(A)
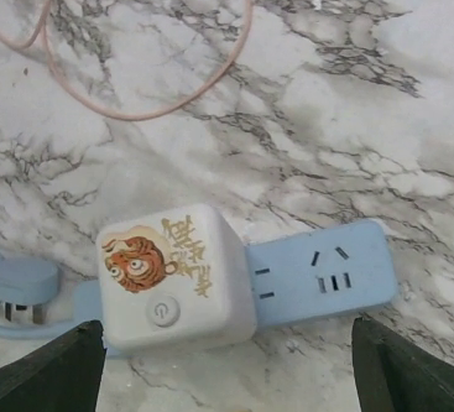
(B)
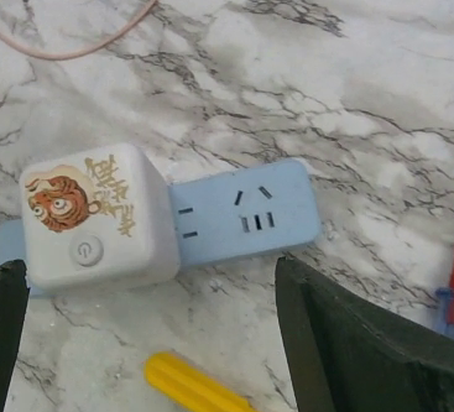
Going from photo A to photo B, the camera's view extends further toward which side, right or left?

right

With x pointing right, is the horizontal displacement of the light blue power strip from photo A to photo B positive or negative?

negative

